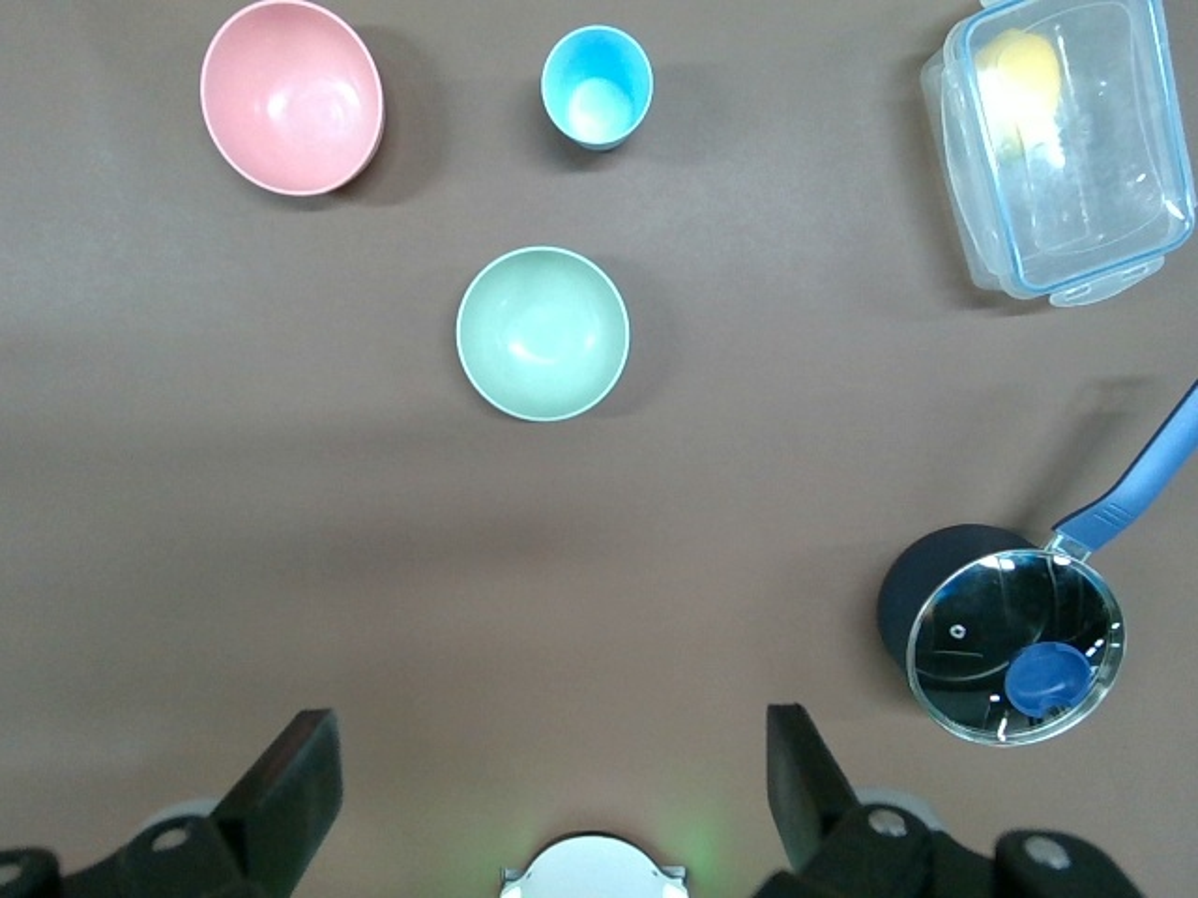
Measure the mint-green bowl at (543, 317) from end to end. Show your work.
Real size ≈ 13.5 cm
Opposite edges: (543, 247), (543, 420)
Size in pixels = 420 - 247 = 173 px
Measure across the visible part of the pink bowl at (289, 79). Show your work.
Real size ≈ 12.9 cm
Opposite edges: (201, 98), (382, 98)
Size in pixels = 382 - 201 = 181 px
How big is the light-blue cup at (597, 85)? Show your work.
Real size ≈ 8.5 cm
Opposite edges: (556, 44), (637, 125)
Size in pixels = √((637 - 556)² + (125 - 44)²) = 115 px
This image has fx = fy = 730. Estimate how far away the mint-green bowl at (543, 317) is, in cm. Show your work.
Distance from the camera = focal length × real size / size in pixels = 730 × 13.5 / 173 = 57.0 cm
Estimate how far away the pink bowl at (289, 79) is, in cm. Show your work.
Distance from the camera = focal length × real size / size in pixels = 730 × 12.9 / 181 = 52.0 cm
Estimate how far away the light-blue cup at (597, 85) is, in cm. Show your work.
Distance from the camera = focal length × real size / size in pixels = 730 × 8.5 / 115 = 54.0 cm
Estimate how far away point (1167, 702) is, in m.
0.667
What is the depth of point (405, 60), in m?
0.573
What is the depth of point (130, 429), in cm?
64.3
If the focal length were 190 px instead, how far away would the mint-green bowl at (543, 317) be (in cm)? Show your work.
Distance from the camera = focal length × real size / size in pixels = 190 × 13.5 / 173 = 14.8 cm
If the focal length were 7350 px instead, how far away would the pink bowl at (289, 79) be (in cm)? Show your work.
Distance from the camera = focal length × real size / size in pixels = 7350 × 12.9 / 181 = 523.8 cm
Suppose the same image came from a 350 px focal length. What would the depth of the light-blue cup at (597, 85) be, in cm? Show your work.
Distance from the camera = focal length × real size / size in pixels = 350 × 8.5 / 115 = 25.9 cm
